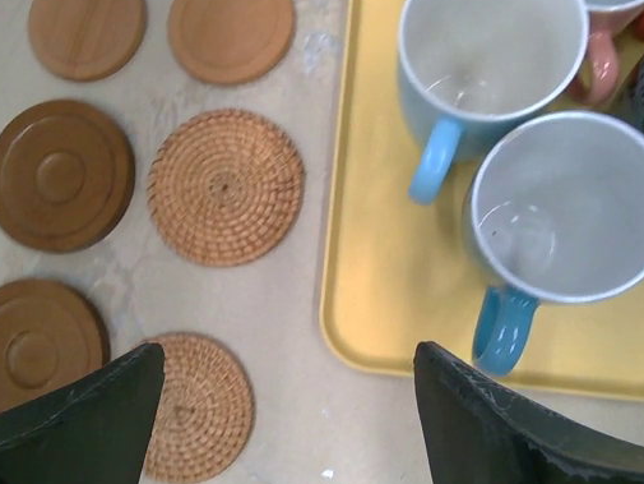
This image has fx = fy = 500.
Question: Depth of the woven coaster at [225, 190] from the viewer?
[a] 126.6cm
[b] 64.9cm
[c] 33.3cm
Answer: [c]

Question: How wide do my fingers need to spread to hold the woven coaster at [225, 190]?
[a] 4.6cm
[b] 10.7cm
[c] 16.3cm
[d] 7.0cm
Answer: [b]

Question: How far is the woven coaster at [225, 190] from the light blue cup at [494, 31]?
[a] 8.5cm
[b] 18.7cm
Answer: [b]

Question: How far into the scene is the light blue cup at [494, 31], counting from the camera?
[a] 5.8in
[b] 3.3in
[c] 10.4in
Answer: [c]

